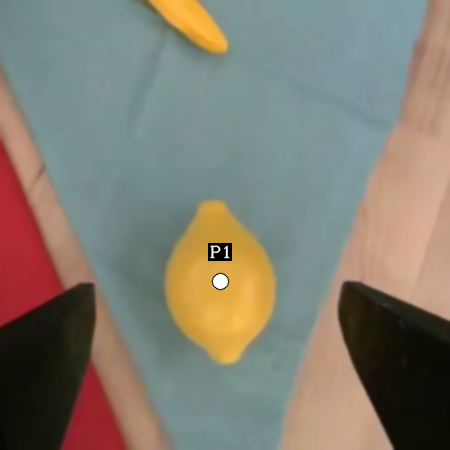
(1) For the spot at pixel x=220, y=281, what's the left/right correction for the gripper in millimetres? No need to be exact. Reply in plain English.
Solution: To line the gripper up with the spot at pixel x=220, y=281, it needs to move 8 mm right.
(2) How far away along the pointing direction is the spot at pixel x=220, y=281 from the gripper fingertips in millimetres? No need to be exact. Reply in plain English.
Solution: Along where the gripper points, the separation between its tips and the spot at pixel x=220, y=281 is 37 mm.
